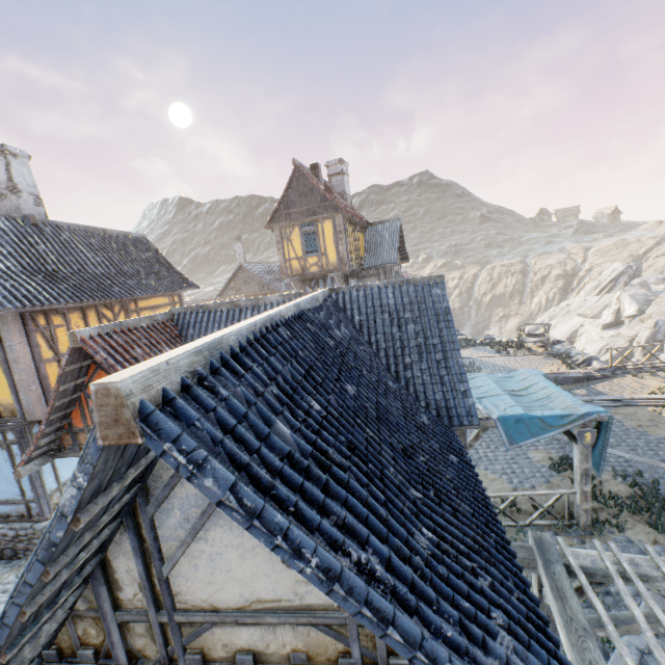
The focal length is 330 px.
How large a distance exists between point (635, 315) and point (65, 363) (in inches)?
1935

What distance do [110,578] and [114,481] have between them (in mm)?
1649

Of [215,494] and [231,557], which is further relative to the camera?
[231,557]

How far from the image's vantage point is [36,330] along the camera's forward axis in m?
9.14

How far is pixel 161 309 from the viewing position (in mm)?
14586

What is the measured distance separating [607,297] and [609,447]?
42.5 m

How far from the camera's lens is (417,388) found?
7.46m

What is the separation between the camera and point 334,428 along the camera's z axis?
316cm

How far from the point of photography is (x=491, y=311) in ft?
200

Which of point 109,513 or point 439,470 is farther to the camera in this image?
point 439,470

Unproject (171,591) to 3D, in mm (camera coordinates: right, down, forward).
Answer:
(-1409, 2275, 2918)

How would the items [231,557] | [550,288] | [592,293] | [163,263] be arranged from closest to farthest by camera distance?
1. [231,557]
2. [163,263]
3. [592,293]
4. [550,288]

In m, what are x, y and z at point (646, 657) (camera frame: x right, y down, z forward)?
(5.20, 5.37, 5.50)

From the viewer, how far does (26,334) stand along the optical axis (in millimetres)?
8891

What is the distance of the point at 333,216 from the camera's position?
1798 cm

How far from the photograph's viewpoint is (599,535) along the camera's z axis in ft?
25.8

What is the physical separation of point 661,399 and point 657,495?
7.03m

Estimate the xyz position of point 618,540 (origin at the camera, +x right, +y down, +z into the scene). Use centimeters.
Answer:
(660, 480, 767)

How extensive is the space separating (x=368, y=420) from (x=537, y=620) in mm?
2311

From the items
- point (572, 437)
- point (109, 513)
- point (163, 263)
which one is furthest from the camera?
point (163, 263)

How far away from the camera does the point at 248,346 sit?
122 inches

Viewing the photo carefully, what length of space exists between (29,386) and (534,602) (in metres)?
11.6
